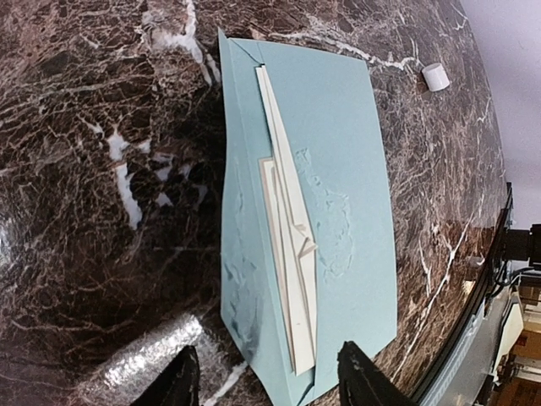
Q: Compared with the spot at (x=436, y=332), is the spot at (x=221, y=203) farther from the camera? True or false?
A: false
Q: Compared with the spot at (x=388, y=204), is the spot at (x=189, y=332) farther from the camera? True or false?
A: false
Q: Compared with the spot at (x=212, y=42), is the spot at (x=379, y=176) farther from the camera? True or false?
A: true
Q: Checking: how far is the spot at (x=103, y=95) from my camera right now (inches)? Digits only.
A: 3.9
